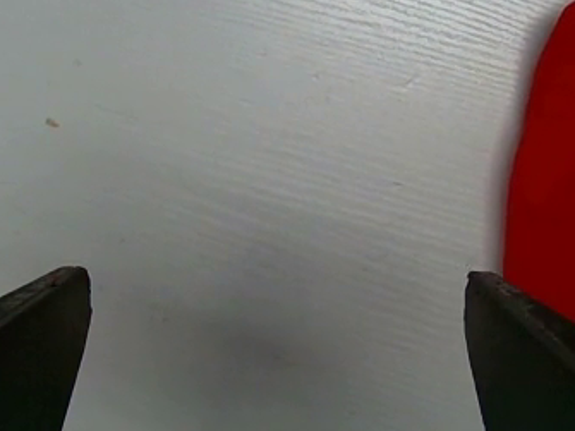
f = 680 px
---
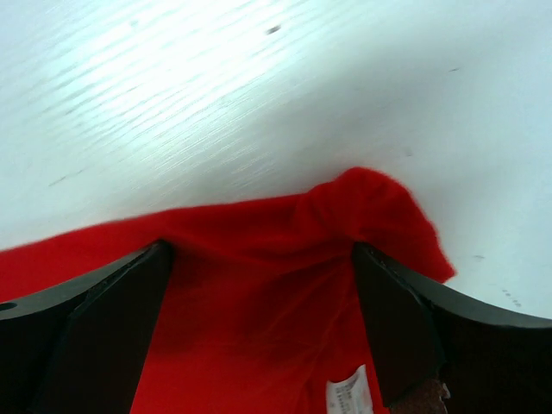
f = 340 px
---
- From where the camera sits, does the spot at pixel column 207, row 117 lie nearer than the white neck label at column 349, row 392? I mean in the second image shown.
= Yes
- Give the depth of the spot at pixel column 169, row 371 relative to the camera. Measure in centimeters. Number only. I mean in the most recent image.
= 16.5
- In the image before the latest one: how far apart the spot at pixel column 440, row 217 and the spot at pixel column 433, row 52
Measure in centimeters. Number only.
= 7.2
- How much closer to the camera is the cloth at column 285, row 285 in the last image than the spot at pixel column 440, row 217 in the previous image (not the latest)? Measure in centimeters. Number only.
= 14.5
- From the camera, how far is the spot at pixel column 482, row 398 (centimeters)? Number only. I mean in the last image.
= 6.3
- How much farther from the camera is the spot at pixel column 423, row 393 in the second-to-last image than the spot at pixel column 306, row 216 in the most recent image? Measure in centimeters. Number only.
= 17.2
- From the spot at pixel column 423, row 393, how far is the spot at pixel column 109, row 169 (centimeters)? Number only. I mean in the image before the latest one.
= 17.9
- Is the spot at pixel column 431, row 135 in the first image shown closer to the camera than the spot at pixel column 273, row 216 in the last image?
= No
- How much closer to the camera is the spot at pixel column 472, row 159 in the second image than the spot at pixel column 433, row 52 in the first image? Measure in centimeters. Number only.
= 14.3
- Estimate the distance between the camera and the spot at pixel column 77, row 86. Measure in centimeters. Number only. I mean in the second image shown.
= 12.8
